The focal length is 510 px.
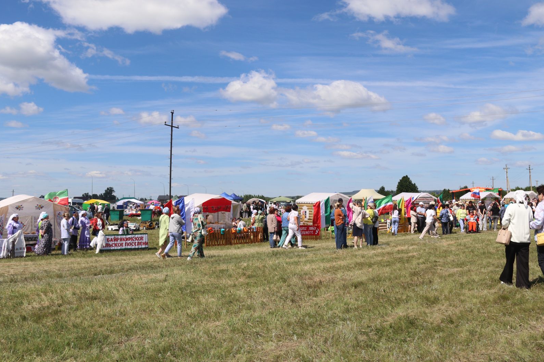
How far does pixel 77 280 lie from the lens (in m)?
10.8

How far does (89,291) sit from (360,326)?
504 centimetres

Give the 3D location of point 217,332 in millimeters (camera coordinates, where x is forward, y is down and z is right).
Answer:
(6574, 1945, -706)

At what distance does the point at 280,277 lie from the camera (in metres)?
9.97

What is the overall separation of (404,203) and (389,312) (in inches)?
936

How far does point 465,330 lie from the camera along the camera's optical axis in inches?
239

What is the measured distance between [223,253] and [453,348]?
512 inches

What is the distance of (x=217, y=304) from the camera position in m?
7.94

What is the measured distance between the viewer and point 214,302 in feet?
26.3

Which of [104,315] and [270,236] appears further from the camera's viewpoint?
[270,236]

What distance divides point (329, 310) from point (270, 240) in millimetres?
13182

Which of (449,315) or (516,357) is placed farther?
(449,315)

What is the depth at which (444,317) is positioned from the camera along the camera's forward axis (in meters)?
6.66

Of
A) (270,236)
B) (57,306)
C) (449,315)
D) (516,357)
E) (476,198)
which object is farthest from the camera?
(476,198)

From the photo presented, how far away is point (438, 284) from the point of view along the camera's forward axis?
28.9ft

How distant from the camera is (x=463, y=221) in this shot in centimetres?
2426

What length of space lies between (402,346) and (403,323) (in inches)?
32.2

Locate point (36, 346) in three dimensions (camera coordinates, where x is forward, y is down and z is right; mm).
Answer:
(6180, 1999, -2837)

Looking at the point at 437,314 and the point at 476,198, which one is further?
the point at 476,198

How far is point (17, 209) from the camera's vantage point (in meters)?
21.7

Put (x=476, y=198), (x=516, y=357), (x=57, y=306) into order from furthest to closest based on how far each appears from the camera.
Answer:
(x=476, y=198) → (x=57, y=306) → (x=516, y=357)

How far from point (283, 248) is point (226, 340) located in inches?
514

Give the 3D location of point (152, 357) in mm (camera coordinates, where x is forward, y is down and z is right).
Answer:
(5737, 1979, -1334)
